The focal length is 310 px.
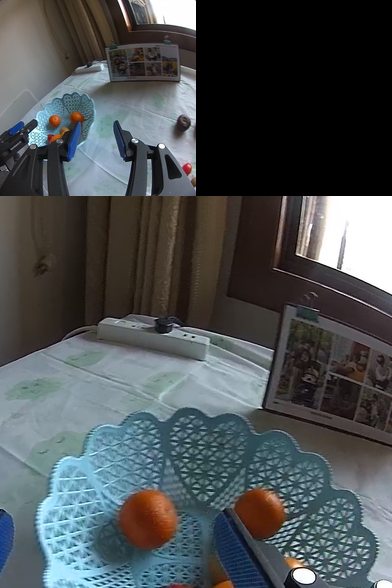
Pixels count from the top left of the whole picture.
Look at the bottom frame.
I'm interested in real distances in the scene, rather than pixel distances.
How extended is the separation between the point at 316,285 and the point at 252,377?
0.457m

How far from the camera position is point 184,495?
23.7cm

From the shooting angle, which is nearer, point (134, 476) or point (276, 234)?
point (134, 476)

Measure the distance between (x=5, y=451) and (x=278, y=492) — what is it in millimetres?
237

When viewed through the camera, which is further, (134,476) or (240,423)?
(240,423)

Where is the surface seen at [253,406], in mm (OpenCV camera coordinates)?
(78, 18, 412)

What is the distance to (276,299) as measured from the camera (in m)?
0.830

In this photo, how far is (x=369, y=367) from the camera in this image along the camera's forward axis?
1.326 ft

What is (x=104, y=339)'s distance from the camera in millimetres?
506

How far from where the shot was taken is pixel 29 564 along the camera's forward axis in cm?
15.2

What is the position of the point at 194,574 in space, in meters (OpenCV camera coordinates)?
(0.005, 0.116, 0.179)

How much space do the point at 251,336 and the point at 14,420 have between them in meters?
0.735

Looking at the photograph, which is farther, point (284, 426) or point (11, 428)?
point (284, 426)

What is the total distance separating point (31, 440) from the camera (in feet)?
0.836

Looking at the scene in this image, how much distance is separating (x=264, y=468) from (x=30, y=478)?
0.191 m

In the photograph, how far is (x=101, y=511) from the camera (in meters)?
0.186

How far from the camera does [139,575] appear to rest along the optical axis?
6.64 inches

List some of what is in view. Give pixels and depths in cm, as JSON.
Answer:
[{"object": "blue lattice basket", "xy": [292, 455], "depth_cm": 24.7}]
